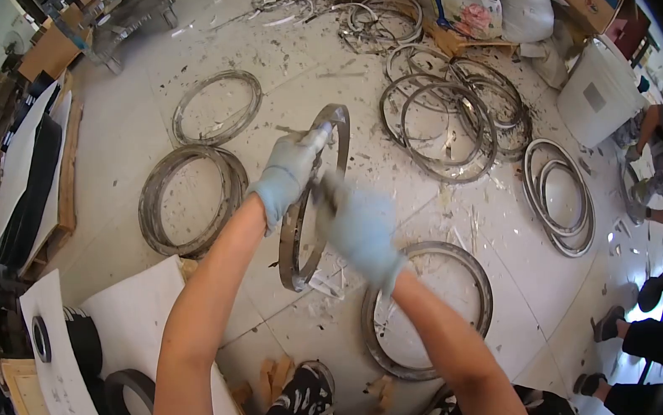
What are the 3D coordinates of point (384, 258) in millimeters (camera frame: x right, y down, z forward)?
(60, 56, 281)

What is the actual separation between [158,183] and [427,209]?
0.832m

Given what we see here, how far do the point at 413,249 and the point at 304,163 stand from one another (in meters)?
0.438

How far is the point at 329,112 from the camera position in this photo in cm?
36.0

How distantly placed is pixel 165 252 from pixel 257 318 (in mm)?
340

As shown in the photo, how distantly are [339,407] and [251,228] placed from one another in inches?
21.25

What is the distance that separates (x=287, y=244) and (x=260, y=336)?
39.6 cm

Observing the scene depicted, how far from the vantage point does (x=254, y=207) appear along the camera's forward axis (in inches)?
10.44

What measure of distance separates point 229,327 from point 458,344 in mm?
564

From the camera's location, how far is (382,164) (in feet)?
2.274

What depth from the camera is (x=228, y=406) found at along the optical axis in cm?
39.3

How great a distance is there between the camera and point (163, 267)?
1.738 ft

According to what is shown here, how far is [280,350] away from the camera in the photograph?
1.841ft

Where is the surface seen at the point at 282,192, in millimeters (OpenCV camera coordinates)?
(-53, -16, 275)

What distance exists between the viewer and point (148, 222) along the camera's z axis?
66.9 centimetres

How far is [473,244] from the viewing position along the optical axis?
61.3 centimetres

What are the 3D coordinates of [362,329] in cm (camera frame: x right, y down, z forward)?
(7.8, 28.8, 56.1)

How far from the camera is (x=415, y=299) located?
0.261 metres
